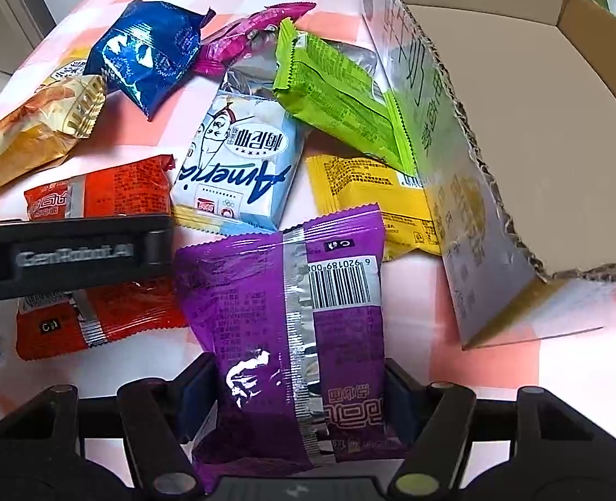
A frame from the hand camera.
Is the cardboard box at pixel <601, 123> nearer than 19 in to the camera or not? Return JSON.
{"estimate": true}

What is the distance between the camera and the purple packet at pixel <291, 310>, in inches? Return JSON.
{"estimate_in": 4.8}

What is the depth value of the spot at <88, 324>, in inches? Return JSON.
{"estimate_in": 6.7}

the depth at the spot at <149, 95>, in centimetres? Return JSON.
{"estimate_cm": 23.5}

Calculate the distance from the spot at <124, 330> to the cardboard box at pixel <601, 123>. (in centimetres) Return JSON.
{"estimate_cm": 31.7}

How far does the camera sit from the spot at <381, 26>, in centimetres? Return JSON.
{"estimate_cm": 22.9}

